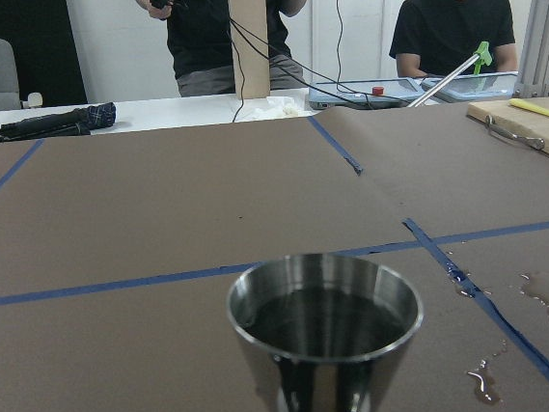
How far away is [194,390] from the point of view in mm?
244

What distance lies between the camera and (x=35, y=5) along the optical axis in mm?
2066

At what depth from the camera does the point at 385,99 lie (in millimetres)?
1095

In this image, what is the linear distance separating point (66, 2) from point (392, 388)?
2385 mm

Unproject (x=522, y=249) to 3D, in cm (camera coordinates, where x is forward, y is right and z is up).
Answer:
(35.2, 19.7, -3.4)

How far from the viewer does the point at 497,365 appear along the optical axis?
0.249 metres

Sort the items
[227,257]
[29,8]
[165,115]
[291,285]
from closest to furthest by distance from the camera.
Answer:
[291,285] → [227,257] → [165,115] → [29,8]

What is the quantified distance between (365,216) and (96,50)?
7.499 feet

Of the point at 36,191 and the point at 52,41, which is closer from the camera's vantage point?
the point at 36,191

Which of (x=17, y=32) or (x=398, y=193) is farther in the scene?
(x=17, y=32)

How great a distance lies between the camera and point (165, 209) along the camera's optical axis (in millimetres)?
445

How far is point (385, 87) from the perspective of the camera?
3.948ft

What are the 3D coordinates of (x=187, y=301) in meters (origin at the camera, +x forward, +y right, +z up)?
(0.314, -0.060, -0.066)

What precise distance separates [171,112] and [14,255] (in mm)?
868

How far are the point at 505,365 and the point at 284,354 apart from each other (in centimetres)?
20.2

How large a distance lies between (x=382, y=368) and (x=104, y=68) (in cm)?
253.7

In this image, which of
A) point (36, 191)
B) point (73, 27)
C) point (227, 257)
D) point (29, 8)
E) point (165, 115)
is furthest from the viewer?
point (73, 27)

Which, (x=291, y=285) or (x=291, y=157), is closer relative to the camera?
(x=291, y=285)

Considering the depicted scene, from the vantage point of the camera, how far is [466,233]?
14.90 inches

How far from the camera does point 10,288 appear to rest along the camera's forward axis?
0.337m

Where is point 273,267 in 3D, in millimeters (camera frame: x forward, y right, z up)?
(126, 0, -17)

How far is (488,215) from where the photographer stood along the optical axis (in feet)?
1.320

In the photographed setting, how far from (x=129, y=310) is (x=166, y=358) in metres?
0.058
